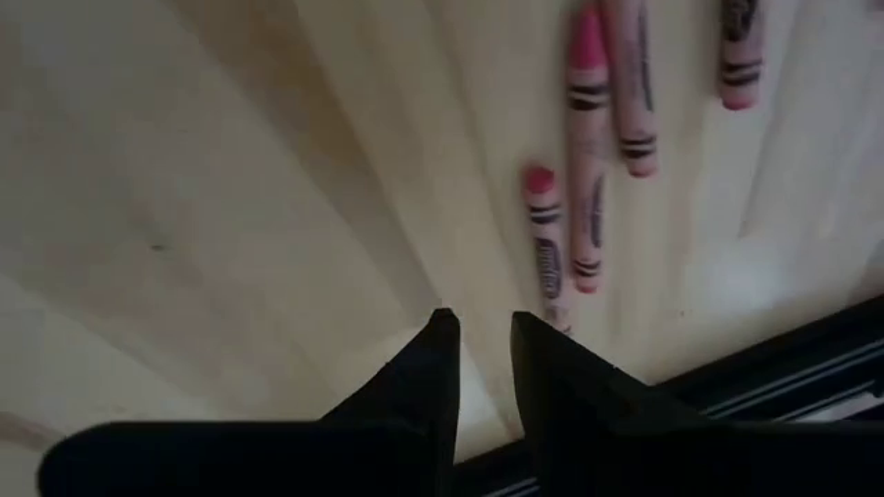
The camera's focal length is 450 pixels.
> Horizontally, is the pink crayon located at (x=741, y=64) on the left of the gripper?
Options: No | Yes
No
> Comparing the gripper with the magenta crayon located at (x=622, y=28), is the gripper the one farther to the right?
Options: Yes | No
No
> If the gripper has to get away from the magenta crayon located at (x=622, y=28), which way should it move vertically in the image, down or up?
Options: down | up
down
